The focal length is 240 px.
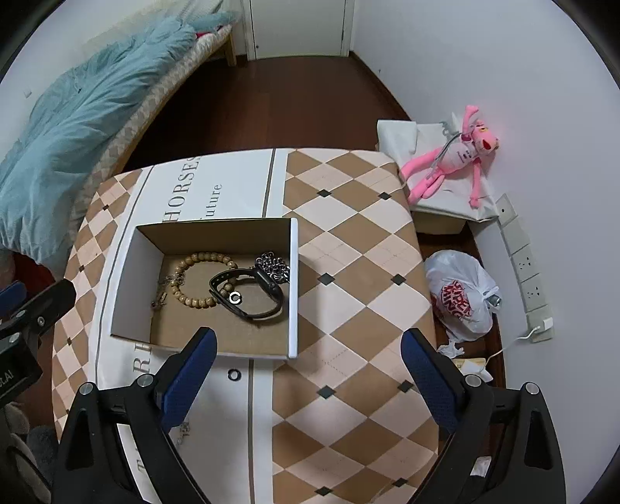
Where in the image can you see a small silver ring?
(235, 297)

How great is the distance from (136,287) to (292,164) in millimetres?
262

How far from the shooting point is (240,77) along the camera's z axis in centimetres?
136.1

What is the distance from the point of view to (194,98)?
123.8cm

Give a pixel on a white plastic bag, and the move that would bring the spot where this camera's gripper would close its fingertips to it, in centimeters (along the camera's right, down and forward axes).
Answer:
[461, 299], offset (38.4, 5.3, 37.7)

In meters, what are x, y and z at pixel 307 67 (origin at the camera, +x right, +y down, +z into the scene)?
(-0.001, -1.564, 1.434)

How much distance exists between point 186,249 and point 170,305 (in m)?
0.068

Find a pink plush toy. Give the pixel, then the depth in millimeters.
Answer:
(453, 155), 585 millimeters

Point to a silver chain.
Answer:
[273, 265]

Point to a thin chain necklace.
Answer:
(182, 428)

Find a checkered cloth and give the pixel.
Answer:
[349,240]

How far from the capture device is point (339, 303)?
0.248 meters

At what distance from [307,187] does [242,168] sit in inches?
4.14

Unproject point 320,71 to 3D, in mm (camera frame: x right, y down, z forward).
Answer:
(94, -1466, 1393)

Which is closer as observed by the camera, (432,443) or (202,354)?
(202,354)

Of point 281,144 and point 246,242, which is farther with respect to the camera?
point 281,144

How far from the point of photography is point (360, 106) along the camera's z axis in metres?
1.158

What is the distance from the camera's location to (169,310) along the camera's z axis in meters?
0.238

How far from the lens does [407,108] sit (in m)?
0.991

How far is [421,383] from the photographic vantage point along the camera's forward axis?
0.084 meters

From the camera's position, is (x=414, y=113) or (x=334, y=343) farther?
(x=414, y=113)

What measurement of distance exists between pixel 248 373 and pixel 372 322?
13.8cm

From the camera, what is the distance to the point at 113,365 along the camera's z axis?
20.6 centimetres
